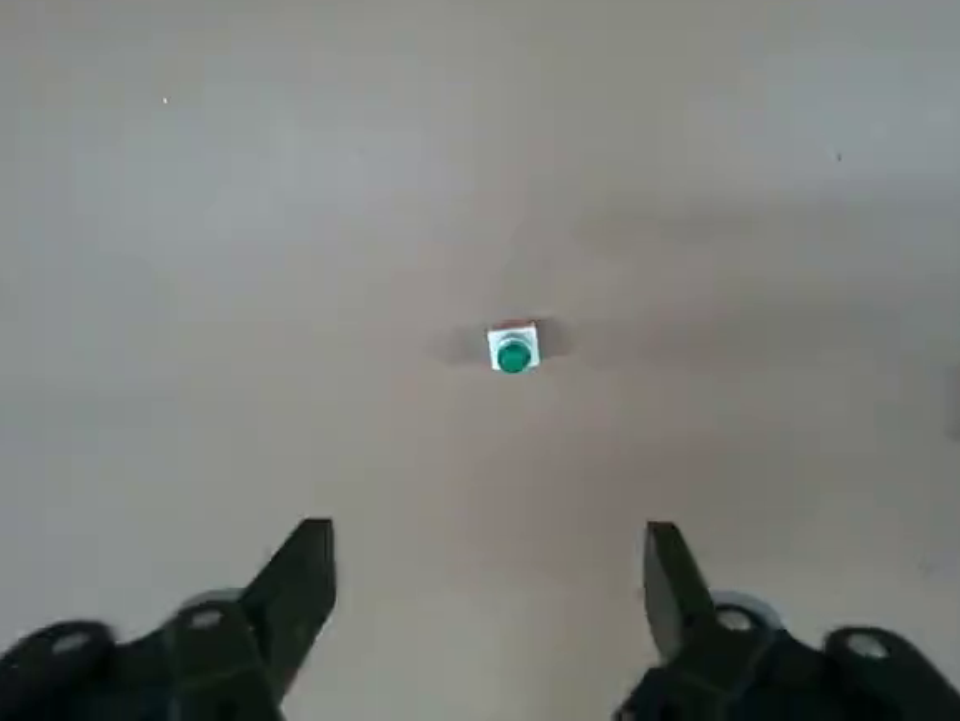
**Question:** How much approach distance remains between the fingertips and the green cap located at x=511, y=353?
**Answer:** Only counting the approach direction, the green cap located at x=511, y=353 is forward of the fingertip plane by 0.320 meters.

